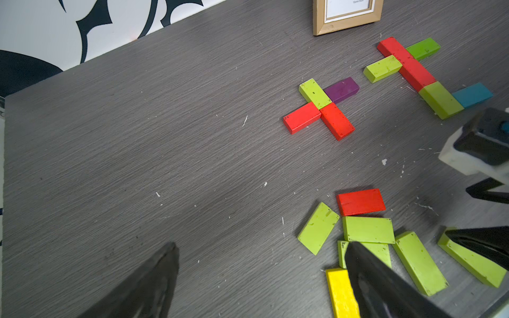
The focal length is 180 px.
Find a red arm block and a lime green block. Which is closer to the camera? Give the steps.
Red arm block: at (306, 115), depth ≈ 30.5 cm
Lime green block: at (428, 278), depth ≈ 21.4 cm
Compare the depths: 21.4 < 30.5
Answer: lime green block
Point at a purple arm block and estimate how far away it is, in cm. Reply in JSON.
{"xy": [345, 88], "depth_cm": 31.7}
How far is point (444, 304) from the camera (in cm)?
21.4
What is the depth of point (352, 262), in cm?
9.3
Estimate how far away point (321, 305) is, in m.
0.22
